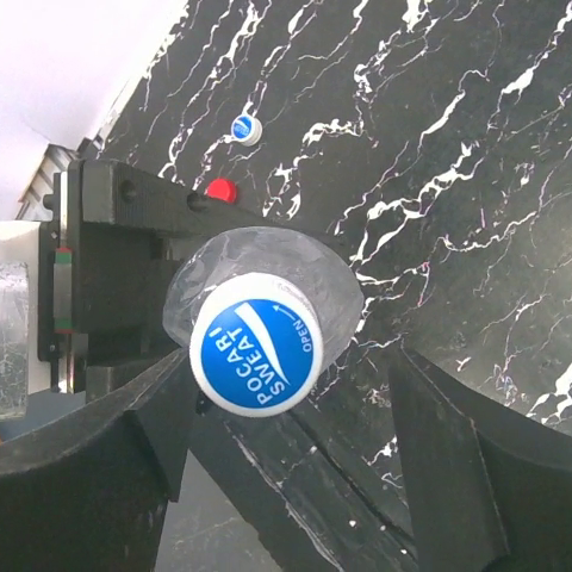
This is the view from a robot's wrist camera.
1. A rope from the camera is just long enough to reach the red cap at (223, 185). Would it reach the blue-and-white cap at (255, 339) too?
Yes
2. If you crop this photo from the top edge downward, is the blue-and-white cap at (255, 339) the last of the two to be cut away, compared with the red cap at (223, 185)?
Yes
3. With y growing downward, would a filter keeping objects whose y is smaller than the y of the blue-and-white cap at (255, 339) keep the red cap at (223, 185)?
Yes
